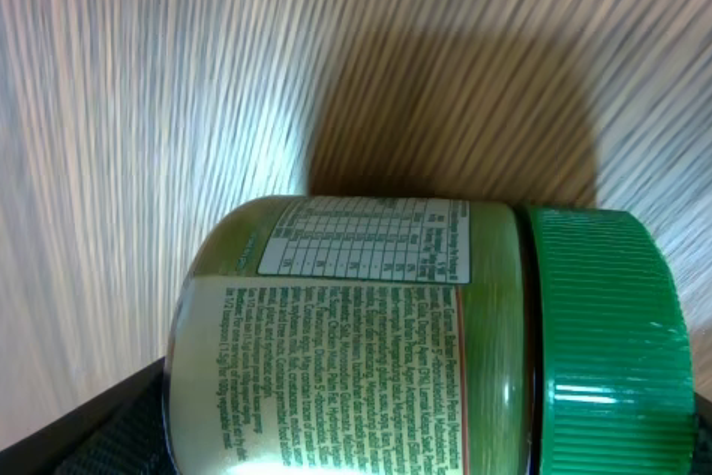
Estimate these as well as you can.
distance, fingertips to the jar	2.4cm
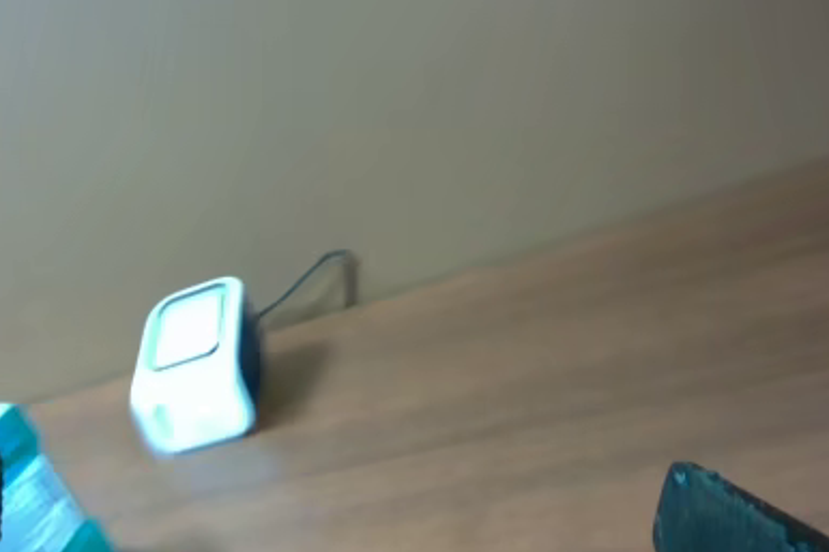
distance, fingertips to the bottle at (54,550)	39.4cm
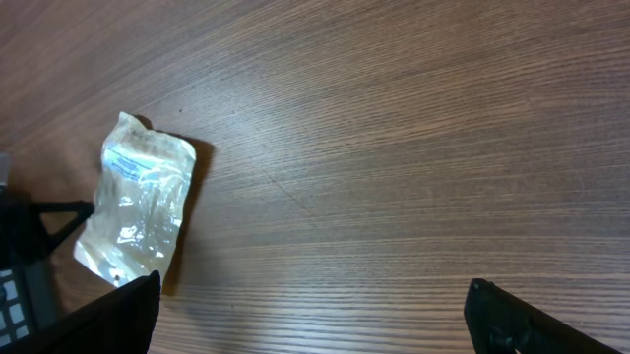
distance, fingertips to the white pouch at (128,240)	37.6cm
